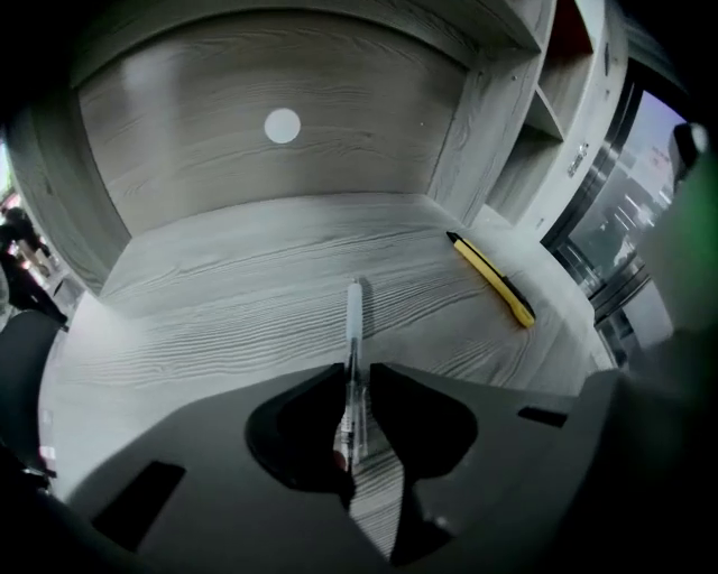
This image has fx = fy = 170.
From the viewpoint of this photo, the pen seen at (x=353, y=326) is 129 millimetres away.
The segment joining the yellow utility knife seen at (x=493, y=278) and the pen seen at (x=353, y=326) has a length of 183 millimetres.
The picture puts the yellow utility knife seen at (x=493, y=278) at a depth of 178 millimetres.
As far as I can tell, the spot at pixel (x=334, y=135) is 208 millimetres from the camera.
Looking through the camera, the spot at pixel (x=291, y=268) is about 164 millimetres away.
